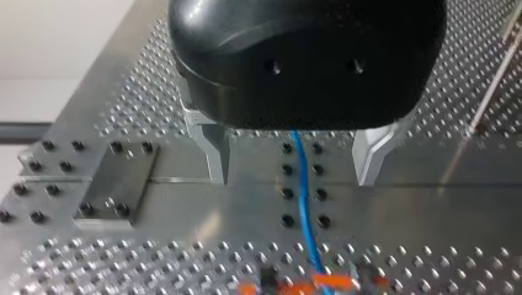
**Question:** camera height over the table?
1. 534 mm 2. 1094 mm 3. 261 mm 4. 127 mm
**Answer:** 3

